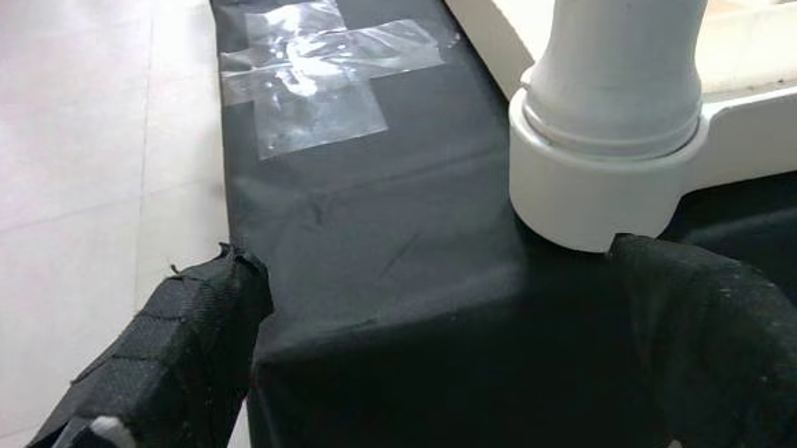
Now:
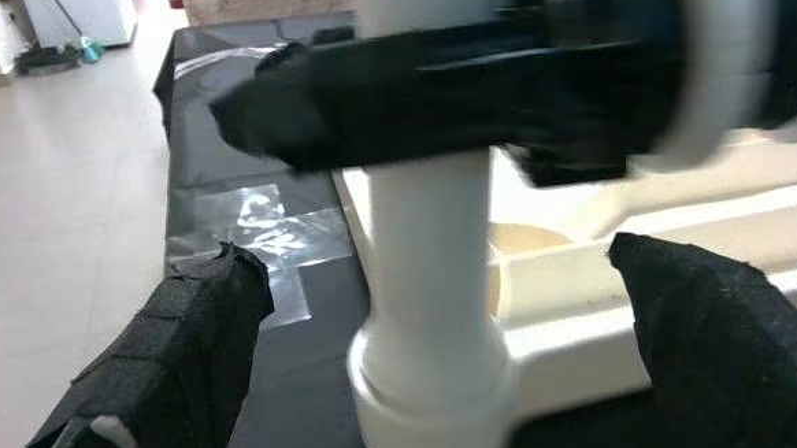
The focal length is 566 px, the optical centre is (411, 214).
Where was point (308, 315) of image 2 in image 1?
[386, 127]
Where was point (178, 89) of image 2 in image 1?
out of view
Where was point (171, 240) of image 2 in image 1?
[226, 57]
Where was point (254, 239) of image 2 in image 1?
[312, 53]
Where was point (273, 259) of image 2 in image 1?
[337, 74]
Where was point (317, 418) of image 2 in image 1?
[408, 227]
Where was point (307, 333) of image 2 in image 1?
[387, 145]
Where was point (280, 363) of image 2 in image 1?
[360, 174]
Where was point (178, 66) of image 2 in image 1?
out of view
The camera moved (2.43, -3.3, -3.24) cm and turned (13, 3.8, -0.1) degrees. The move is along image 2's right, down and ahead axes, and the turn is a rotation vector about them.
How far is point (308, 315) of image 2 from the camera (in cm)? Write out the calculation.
Same point in image 1: (386, 127)
Lens distortion: small
Without the rotation = (386, 127) rotated by (-13, -3.8, 0.1) degrees = (348, 256)
Shift in y = 256 - 315 = -59 px
Pixels from centre = 256 - 214 = 42 px
Depth = (focal length · move down - pixels from centre · move ahead) / shift = (566 · (-3.3) - 42 · (-3.24)) / (-59) = (-1867.8 - (-136.08)) / (-59) = -1731.72 / (-59) = 29.4 cm
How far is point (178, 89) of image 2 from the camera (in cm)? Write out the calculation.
Same point in image 1: out of view, so can't triangulate
Depth ≈ 61.2 cm
